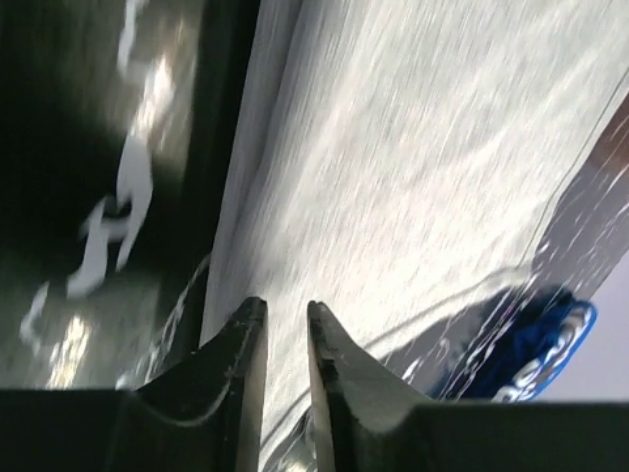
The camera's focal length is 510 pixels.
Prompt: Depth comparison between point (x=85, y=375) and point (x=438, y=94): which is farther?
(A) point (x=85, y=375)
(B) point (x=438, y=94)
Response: B

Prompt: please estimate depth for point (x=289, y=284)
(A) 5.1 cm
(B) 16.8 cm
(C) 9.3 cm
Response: B

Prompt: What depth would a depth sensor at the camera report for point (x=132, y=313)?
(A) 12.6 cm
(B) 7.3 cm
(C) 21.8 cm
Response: A

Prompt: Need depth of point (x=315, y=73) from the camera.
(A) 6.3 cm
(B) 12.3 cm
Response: B

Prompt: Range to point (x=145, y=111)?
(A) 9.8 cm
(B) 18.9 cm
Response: A

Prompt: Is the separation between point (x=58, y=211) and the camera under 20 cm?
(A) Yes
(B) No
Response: A

